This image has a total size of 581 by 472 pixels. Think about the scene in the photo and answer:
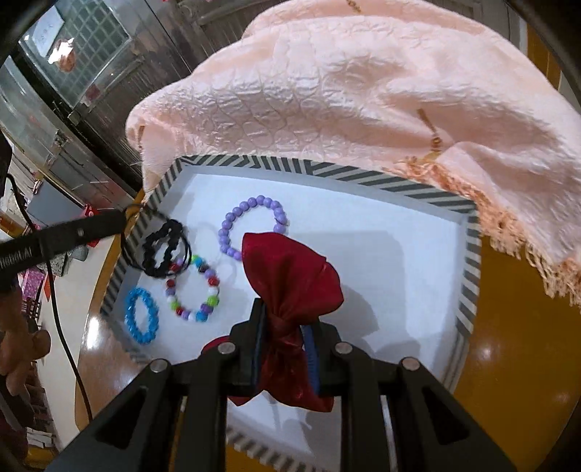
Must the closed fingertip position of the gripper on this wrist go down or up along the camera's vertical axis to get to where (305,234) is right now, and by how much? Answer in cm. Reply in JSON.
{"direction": "up", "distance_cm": 4.7}

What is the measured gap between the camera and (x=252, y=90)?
6.76 inches

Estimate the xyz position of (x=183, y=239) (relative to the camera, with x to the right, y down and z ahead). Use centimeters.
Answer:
(-10.7, -0.9, 23.0)

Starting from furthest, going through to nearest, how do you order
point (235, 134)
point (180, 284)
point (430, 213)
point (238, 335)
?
point (235, 134), point (180, 284), point (430, 213), point (238, 335)

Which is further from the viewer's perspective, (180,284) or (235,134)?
(235,134)

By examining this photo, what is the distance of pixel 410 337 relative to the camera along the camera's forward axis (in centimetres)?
13.3

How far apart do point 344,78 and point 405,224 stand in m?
0.143

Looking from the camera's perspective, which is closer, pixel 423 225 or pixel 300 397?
pixel 300 397

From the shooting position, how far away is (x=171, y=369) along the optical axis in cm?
6.4

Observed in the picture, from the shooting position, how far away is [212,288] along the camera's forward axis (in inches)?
7.51

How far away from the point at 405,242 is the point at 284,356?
0.130m

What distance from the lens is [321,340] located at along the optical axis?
84 mm

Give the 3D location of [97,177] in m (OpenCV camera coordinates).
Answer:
(-1.127, -0.427, 0.964)

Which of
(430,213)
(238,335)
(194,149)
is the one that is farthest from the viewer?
(194,149)

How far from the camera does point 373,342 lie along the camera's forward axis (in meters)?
0.141

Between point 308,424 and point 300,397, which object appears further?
point 308,424

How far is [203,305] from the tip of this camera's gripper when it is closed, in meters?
0.091

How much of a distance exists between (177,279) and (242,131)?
18.1cm

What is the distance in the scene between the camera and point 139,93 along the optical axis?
1.669 feet

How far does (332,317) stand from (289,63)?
22.6 cm

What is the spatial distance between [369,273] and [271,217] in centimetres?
10.3

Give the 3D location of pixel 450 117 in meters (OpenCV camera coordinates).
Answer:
(0.157, -0.121, 0.133)

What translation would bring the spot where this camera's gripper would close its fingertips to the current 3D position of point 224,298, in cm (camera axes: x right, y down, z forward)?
(-5.2, 1.0, 6.2)

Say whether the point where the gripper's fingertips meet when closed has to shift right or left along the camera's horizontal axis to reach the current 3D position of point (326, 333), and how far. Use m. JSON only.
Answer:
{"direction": "right", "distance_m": 0.019}

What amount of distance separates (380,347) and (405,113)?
213mm

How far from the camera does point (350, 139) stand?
0.204 m

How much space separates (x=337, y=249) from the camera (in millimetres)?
177
